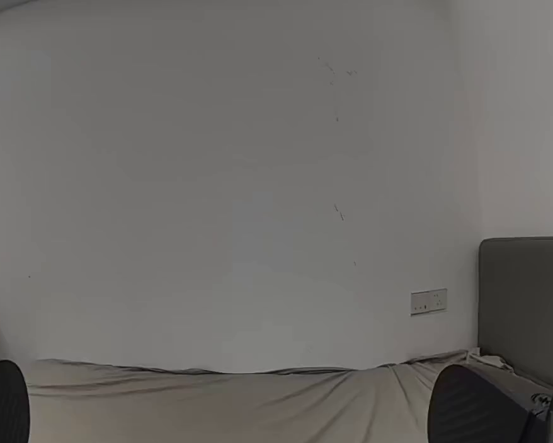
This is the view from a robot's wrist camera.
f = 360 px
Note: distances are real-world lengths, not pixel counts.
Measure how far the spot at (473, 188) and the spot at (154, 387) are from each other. Approximately 1.6 meters.
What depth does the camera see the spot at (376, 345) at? Close to 1.4 meters.
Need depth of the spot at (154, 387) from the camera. Depth: 1.2 meters.
